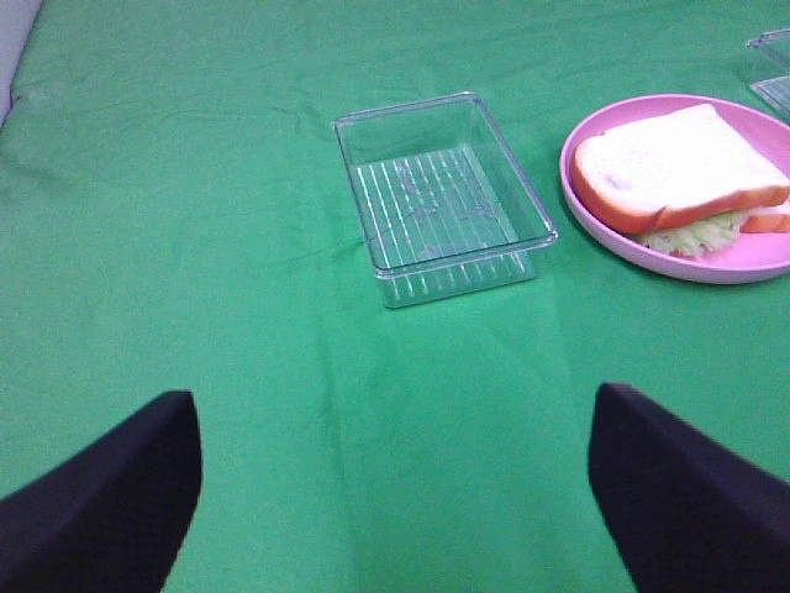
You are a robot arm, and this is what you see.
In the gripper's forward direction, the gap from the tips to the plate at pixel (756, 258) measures 0.33 m.
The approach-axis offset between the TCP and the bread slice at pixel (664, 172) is 0.35 m.
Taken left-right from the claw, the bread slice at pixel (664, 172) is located 0.21 m right.
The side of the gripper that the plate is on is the right.
